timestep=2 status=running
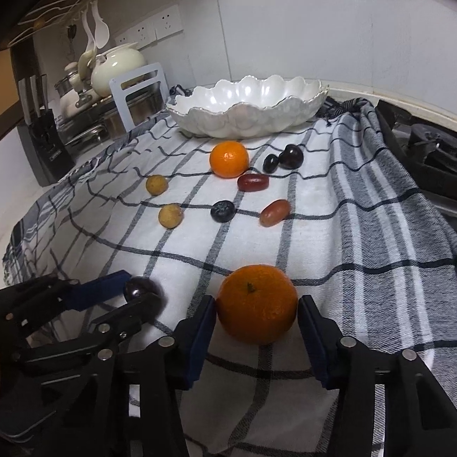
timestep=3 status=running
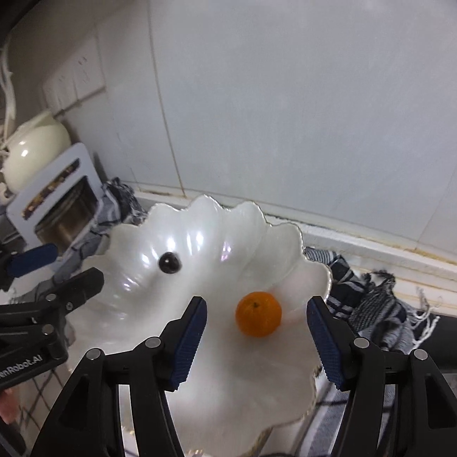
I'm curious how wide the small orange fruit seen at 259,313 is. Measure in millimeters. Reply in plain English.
Just about 47 mm.
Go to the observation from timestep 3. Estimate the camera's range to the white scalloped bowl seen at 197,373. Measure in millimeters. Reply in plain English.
It's about 188 mm away.
